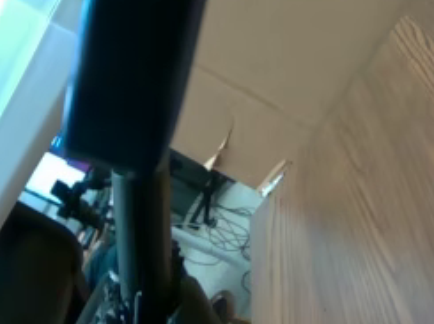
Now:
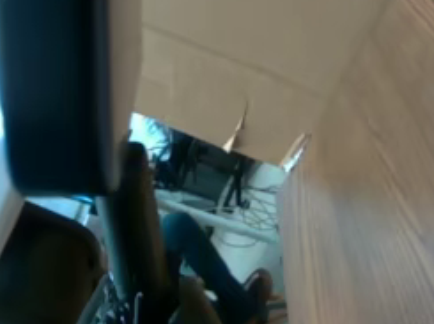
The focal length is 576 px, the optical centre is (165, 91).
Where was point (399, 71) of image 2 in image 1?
[387, 110]
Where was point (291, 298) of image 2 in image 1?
[257, 321]
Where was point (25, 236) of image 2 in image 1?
[11, 235]
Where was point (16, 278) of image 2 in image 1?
[2, 276]
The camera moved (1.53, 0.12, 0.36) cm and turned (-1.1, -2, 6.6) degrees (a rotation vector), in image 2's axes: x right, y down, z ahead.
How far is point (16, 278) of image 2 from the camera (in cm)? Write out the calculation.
Match in image 1: (2, 276)
Lens distortion: small
With the camera's turn undone = (2, 276) rotated by (1.1, 2, -6.6) degrees = (46, 278)
Shift in x = 46 - 16 = 30 px
Pixels from centre = 46 - 165 = -119 px
Depth = (focal length * move right - pixels from centre * move ahead) / shift = (576 * 1.53 - (-119) * 0.36) / 30 = (881.28 - (-42.84)) / 30 = 924.12 / 30 = 30.8 cm
